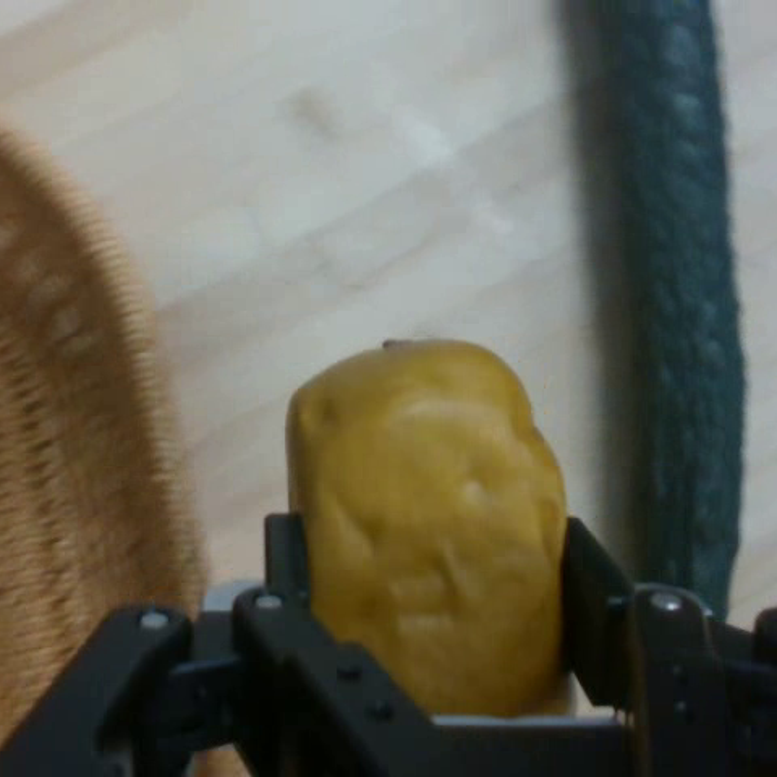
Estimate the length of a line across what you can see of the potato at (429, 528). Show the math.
True size: about 4.2 cm
Edges: (305, 528), (565, 528)
Apparent size = 565 - 305 = 260 px
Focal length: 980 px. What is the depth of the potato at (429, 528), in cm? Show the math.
Depth = focal length * true size / apparent size = 980 * 4.2 / 260 = 15.8 cm
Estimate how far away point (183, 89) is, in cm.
35.4
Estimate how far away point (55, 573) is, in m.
0.329
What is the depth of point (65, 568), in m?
0.329
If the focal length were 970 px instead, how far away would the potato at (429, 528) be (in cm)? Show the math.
Depth = focal length * true size / apparent size = 970 * 4.2 / 260 = 15.7 cm
